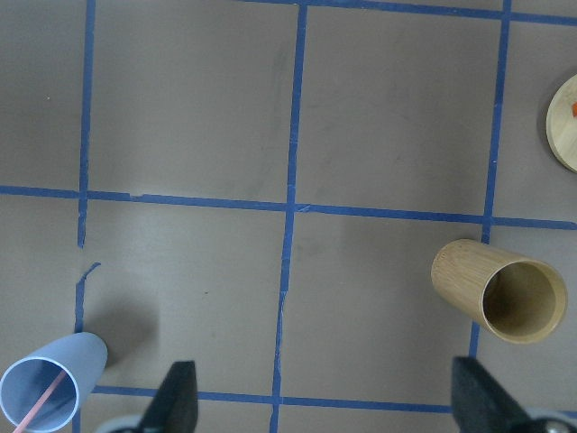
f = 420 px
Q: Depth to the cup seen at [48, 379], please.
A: Approx. 47.7 centimeters.
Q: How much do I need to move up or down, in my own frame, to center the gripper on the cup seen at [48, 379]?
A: Down by 16.2 centimeters.
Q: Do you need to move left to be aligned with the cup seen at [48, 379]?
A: Yes.
